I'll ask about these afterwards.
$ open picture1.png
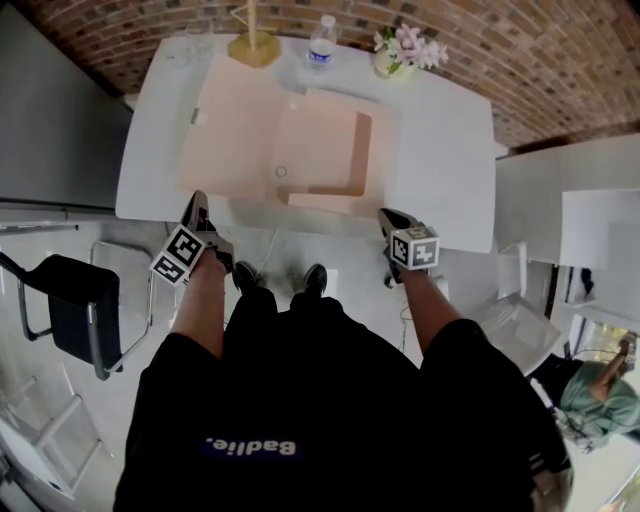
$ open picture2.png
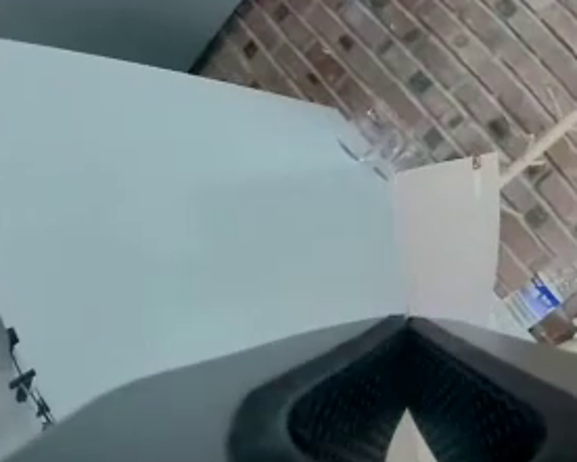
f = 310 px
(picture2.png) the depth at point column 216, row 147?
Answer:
The depth of point column 216, row 147 is 30.8cm.
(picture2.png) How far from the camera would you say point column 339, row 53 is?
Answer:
The camera sees point column 339, row 53 at a depth of 60.8cm.
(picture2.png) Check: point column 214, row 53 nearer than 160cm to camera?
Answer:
Yes.
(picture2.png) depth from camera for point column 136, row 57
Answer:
Point column 136, row 57 is at a depth of 63.9cm.
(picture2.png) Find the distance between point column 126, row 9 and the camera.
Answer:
The depth of point column 126, row 9 is 51.4cm.
